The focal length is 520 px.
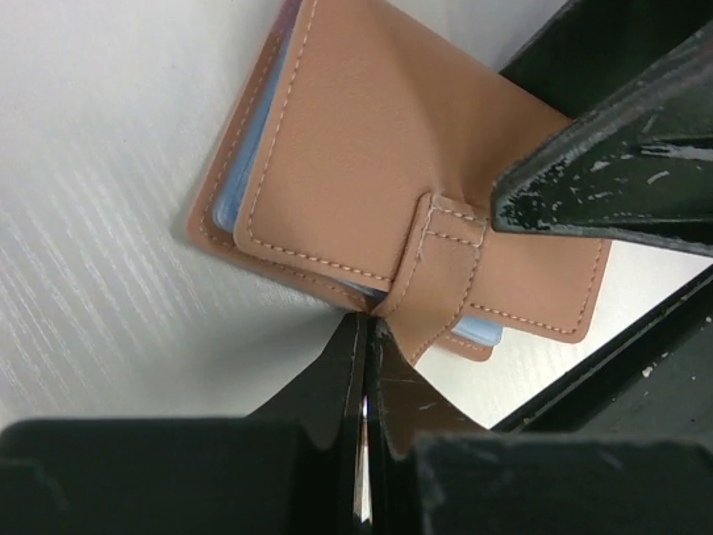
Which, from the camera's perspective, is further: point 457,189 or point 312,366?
point 457,189

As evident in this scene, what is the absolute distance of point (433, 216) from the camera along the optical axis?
0.131 m

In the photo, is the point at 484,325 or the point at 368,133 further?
the point at 484,325

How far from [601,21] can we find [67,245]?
15.0cm

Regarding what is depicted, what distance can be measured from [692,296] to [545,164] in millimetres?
167

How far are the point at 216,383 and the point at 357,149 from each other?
2.79 inches

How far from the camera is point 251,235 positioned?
0.118 meters

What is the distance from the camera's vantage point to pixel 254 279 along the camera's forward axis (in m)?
0.138

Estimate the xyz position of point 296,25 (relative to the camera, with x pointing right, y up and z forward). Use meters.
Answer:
(-0.014, 0.055, 0.117)

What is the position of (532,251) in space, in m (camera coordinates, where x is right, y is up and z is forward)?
(0.049, 0.004, 0.142)

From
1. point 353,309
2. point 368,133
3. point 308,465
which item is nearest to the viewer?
point 308,465

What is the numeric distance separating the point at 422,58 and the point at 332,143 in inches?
1.30

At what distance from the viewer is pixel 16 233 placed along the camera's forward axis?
0.370 feet

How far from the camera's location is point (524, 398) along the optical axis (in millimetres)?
187

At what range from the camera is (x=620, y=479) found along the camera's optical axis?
3.1 cm

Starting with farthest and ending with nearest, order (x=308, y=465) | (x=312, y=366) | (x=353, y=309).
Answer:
1. (x=353, y=309)
2. (x=312, y=366)
3. (x=308, y=465)

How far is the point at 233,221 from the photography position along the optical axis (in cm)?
12.5

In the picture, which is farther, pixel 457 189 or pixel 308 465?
pixel 457 189

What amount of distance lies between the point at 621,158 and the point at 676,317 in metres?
0.155

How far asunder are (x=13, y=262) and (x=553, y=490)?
0.121m

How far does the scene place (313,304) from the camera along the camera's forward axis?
146 mm

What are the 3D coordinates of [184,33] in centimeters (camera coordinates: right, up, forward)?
(-4.2, 5.7, 12.4)

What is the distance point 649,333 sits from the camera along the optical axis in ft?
0.716
